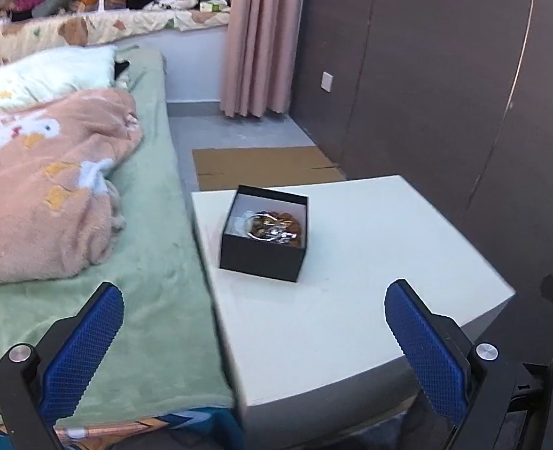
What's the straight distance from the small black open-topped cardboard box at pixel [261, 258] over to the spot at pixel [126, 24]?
The straight-line distance between the small black open-topped cardboard box at pixel [261, 258] and the spot at pixel [126, 24] is 1724 mm.

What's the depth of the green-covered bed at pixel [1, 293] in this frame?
From the viewpoint of this photo, the green-covered bed at pixel [1, 293] is 306 mm away.

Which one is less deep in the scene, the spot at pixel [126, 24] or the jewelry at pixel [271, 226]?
Between the spot at pixel [126, 24] and the jewelry at pixel [271, 226], the one that comes first in depth is the jewelry at pixel [271, 226].

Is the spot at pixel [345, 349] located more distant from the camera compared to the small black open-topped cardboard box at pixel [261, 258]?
no

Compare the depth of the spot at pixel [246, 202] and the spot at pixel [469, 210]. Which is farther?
For the spot at pixel [246, 202] versus the spot at pixel [469, 210], the deeper object is the spot at pixel [469, 210].

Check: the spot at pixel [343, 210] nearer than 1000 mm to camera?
yes

